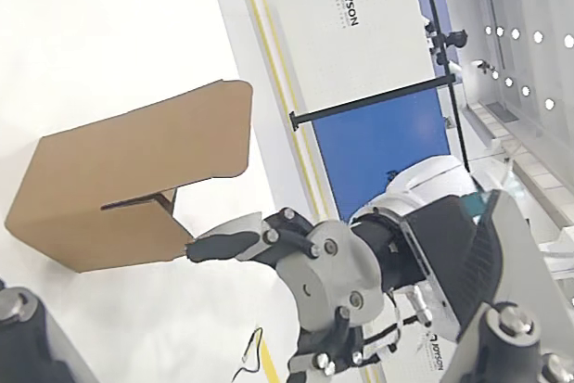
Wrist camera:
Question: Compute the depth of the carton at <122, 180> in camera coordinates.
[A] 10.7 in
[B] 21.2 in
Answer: A

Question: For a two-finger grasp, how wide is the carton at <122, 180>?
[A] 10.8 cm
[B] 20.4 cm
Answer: A

